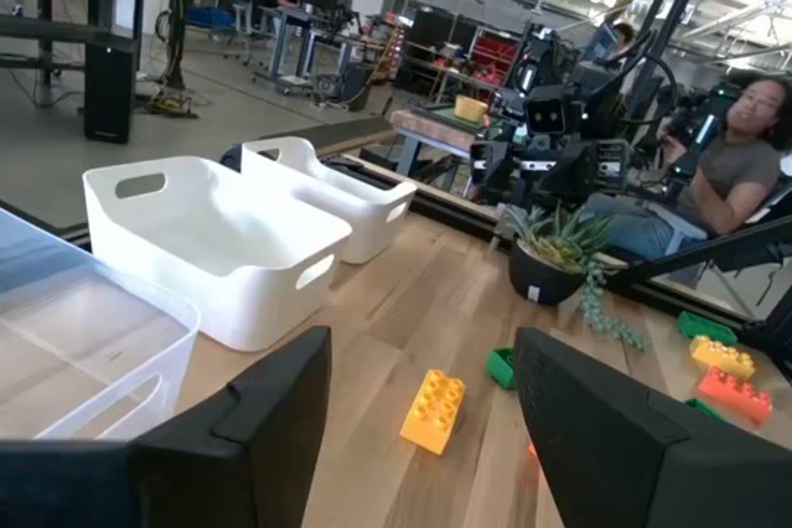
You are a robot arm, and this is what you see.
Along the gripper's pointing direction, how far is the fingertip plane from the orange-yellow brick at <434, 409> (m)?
0.184
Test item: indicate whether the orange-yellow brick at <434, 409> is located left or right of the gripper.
right
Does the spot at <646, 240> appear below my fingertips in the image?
no
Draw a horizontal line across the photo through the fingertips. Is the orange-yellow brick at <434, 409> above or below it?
below
